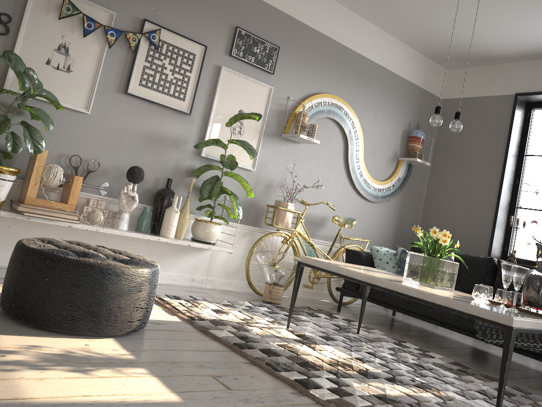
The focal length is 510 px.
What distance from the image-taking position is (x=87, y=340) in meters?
2.30

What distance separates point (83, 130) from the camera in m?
3.68

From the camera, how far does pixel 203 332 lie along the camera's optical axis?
288 centimetres

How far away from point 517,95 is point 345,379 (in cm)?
428

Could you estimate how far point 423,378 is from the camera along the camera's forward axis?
9.58 feet

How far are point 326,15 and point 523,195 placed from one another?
36.1 m

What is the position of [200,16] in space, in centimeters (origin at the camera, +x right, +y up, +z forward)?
(-59, 156, 414)

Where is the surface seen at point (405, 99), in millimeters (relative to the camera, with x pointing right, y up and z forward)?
(1570, 1218, 5835)

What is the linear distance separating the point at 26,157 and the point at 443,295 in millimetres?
2816

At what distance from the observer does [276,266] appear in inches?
166

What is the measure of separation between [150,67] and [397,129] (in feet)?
10.1

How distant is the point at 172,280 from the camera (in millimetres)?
4243

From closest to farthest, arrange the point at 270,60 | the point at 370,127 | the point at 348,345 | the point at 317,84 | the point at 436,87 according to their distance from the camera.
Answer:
the point at 348,345, the point at 270,60, the point at 317,84, the point at 370,127, the point at 436,87

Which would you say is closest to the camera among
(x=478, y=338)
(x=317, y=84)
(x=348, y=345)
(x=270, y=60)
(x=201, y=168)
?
(x=348, y=345)

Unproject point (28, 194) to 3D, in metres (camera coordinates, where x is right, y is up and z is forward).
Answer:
(-1.56, 0.06, 3.27)

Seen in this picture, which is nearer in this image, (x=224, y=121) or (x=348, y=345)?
(x=348, y=345)

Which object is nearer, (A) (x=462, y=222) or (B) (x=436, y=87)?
(A) (x=462, y=222)

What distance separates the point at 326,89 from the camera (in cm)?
507

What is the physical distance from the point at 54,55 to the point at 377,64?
3400mm

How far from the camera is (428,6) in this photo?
4.71 meters

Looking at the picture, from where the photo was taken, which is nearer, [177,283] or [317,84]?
[177,283]

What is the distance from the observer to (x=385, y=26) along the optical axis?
5356 millimetres

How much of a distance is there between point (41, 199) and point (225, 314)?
1.44 metres
